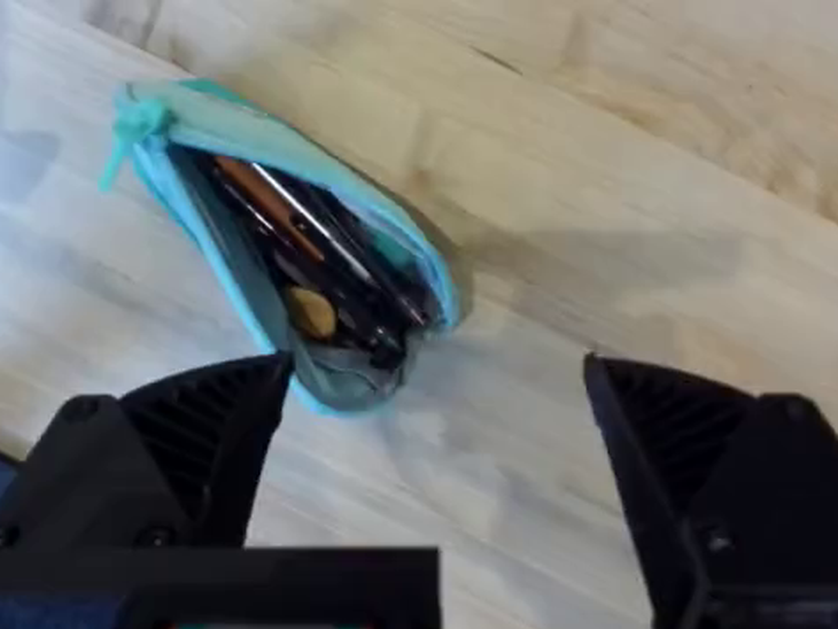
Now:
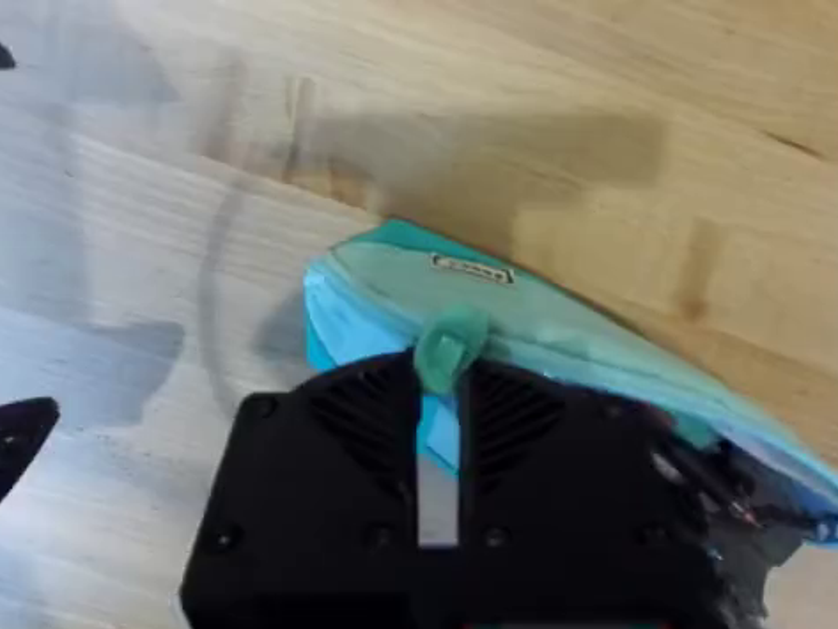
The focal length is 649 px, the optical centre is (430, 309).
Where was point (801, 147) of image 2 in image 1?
[502, 63]
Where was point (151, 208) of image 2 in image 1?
[52, 56]
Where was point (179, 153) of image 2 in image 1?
[75, 21]
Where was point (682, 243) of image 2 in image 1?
[411, 123]
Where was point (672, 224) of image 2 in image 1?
[404, 108]
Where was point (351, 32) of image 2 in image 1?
out of view
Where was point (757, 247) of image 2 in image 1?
[466, 132]
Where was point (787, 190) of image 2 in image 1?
[490, 93]
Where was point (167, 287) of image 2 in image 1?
[55, 111]
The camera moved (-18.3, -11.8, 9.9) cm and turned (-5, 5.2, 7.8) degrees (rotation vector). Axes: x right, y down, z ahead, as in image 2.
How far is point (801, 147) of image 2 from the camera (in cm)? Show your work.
Same point in image 1: (502, 63)
Lens distortion: small
Without the rotation = (502, 63) rotated by (5, -5.2, -7.8) degrees = (405, -7)
Parallax in x = 405 - 801 = -396 px
Pixels from centre = 405 - 430 = -25 px
Depth = (focal length · move right - pixels from centre · move ahead) / parallax = (649 · (-18.3) - (-25) · 9.9) / (-396) = (-11876.7 - (-247.5)) / (-396) = -11629.2 / (-396) = 29.4 cm
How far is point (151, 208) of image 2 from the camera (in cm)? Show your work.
Same point in image 1: (52, 56)
Lens distortion: small
Without the rotation = (52, 56) rotated by (5, -5.2, -7.8) degrees = (-87, 34)
Parallax in x = -87 - 151 = -238 px
Pixels from centre = -87 - 430 = -517 px
Depth = (focal length · move right - pixels from centre · move ahead) / parallax = (649 · (-18.3) - (-517) · 9.9) / (-238) = (-11876.7 - (-5118.3)) / (-238) = -6758.4 / (-238) = 28.4 cm
